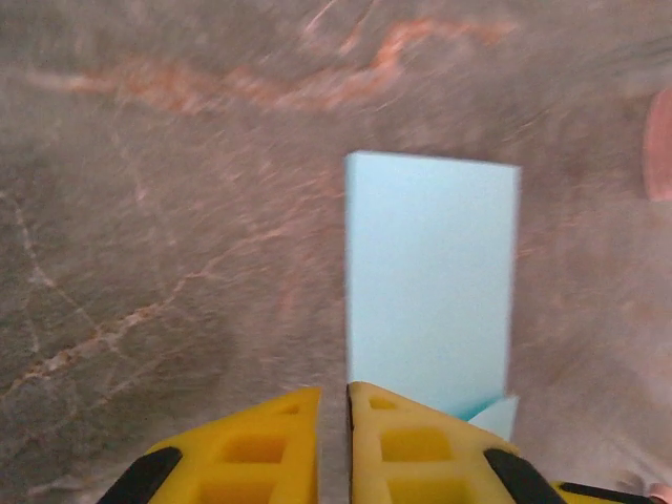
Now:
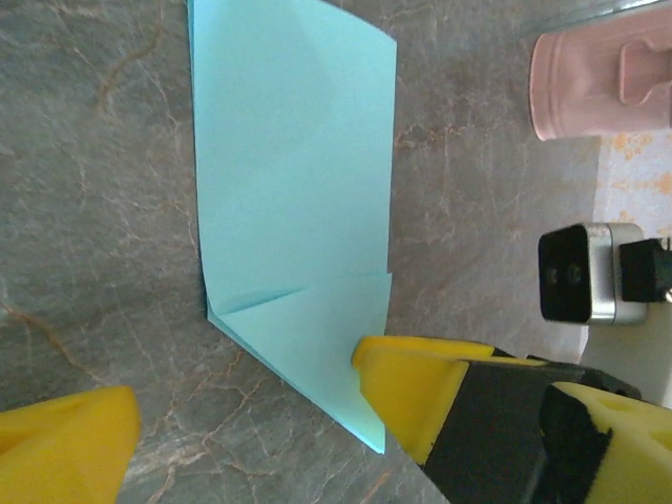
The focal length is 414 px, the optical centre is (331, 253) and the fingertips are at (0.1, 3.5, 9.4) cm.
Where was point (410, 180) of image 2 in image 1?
[526, 288]
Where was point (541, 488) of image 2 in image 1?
out of view
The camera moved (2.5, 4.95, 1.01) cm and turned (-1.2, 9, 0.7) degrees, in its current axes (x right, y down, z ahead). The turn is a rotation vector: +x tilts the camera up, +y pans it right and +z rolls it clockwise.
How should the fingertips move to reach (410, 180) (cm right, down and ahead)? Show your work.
In image 1: (526, 288)
Lens distortion: small
Corrected for the turn = (526, 288) rotated by (1.2, -9, -0.7) degrees = (452, 276)
Shift in y = 276 − 180 = 96 px
Pixels from centre = 276 − 253 = 23 px
Depth = (focal length × move down − pixels from centre × move ahead) ÷ shift = (414 × 4.95 − 23 × 1.01) ÷ 96 = (2049.3 − 23.23) ÷ 96 = 2026.07 ÷ 96 = 21.1 cm
Right of the camera = (x − centre x) × depth ÷ focal length = (410 − 331) × 21.1 ÷ 414 = 4.0 cm
Down from the camera = (y − centre y) × depth ÷ focal length = (180 − 253) × 21.1 ÷ 414 = -3.7 cm
From the fingertips = (right, down, depth) − fingertips = (4.0, -3.7, 21.1) − (0.1, 3.5, 9.4) = (3.9, -7.2, 11.7) cm
Would the fingertips close on that exact spot? no
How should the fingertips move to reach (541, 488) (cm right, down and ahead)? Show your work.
In image 1: out of view, so can't triangulate
Depth by eye ≈ 11.8 cm
Right of the camera ≈ 6.1 cm
Down from the camera ≈ 6.8 cm
From the fingertips = (right, down, depth) − fingertips = (6.1, 6.8, 11.8) − (0.1, 3.5, 9.4) = (6.0, 3.3, 2.4) cm
Would the fingertips close on that exact spot? no
